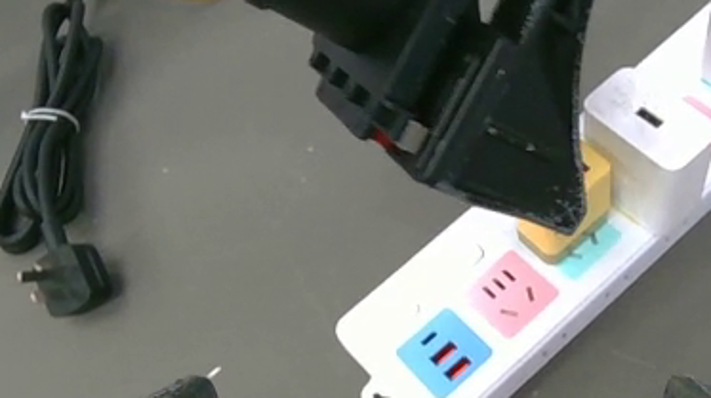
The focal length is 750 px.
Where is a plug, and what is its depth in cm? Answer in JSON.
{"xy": [69, 278], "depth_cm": 40.1}
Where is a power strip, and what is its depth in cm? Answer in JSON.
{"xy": [471, 317], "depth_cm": 35.2}
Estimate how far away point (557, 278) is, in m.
0.352
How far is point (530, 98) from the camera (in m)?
0.243
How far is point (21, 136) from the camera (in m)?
0.488
